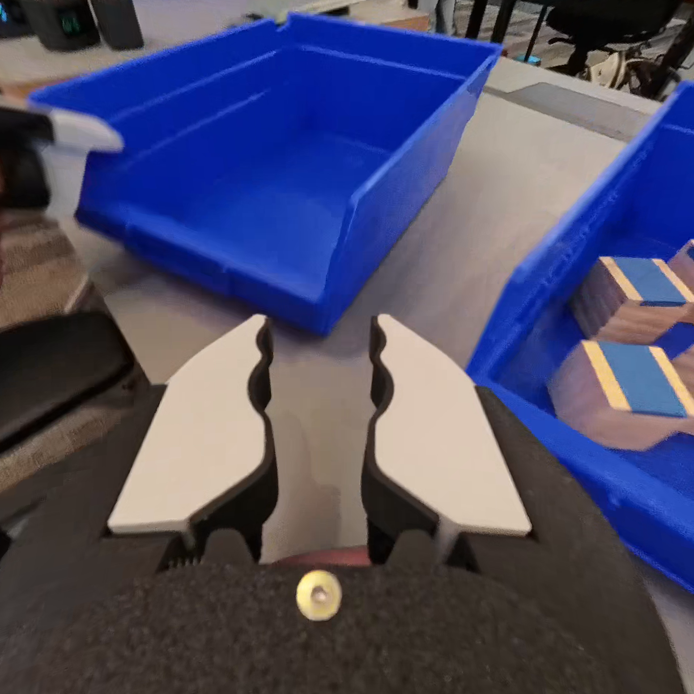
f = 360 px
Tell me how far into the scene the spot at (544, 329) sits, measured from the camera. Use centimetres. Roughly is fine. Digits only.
25
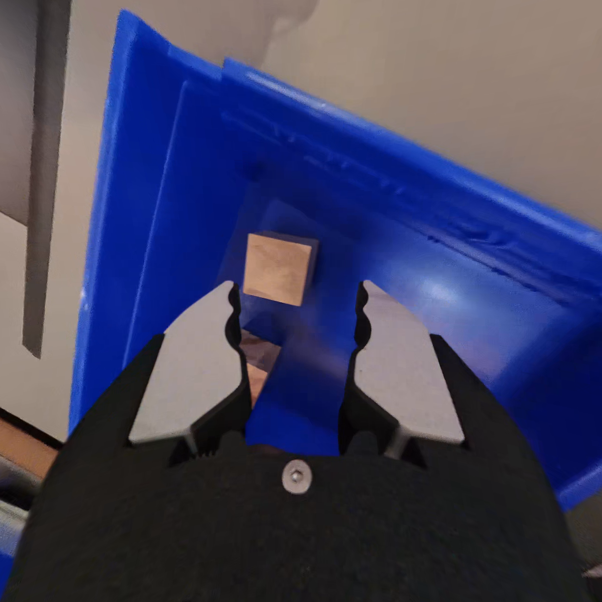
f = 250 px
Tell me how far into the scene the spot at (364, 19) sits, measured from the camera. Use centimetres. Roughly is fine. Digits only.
14
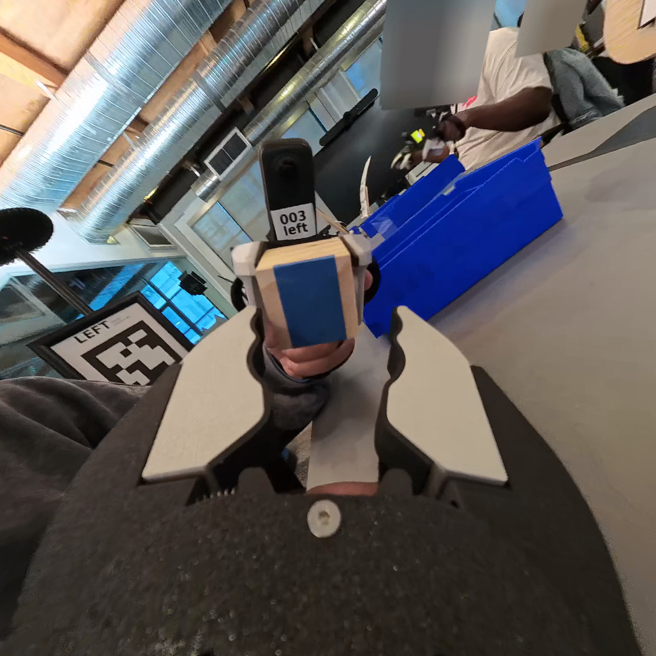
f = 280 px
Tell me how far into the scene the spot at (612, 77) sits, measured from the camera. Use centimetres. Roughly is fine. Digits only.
105
